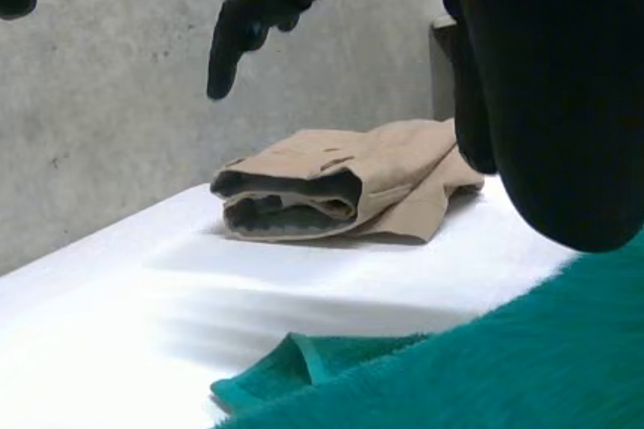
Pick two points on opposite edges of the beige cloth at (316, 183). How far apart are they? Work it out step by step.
True size ≈ 24.7 cm
Edge pixels: (212, 187), (482, 178)
Size in pixels = sqrt((482 - 212)^2 + (187 - 178)^2) = 270 px
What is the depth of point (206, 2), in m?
0.97
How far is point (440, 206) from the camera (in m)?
0.46
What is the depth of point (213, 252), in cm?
55.5
